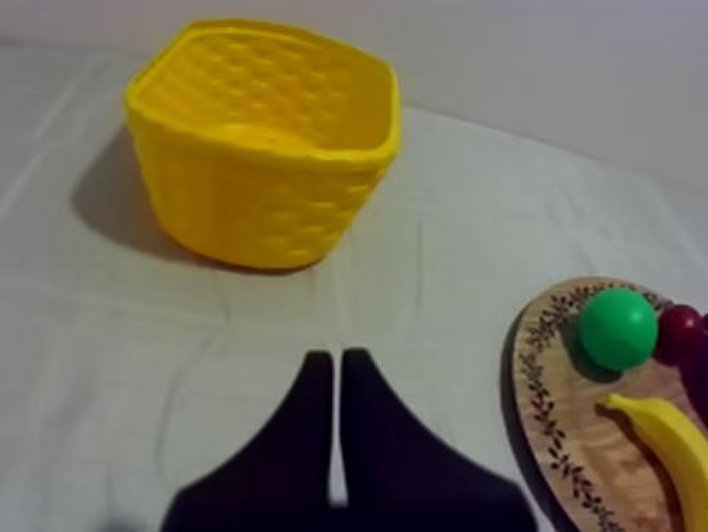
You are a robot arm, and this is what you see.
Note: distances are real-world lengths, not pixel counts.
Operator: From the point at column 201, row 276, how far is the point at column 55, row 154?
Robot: 0.215 metres.
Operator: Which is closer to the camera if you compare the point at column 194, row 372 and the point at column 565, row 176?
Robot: The point at column 194, row 372.
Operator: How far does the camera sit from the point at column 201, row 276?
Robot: 0.396 metres.
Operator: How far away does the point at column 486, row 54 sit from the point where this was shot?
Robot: 0.642 metres.
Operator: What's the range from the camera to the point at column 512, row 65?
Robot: 0.652 metres.
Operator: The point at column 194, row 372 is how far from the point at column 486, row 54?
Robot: 0.531 metres.
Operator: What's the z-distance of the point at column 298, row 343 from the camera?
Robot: 0.372 metres.
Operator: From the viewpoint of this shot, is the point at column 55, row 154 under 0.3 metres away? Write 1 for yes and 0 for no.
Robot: 0
